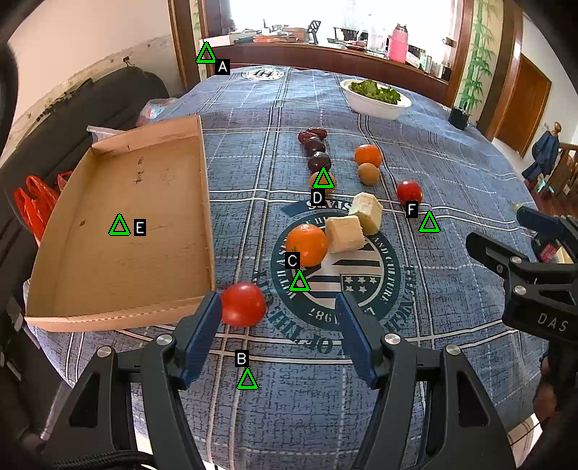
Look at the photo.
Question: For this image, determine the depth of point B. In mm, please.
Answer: 129mm

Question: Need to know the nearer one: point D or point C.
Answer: point C

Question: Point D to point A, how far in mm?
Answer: 1244mm

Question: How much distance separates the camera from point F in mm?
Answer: 213mm

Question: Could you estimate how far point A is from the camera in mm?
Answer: 872mm

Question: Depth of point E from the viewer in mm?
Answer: 205mm

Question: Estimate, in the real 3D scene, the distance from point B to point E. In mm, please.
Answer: 206mm

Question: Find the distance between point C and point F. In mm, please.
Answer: 170mm

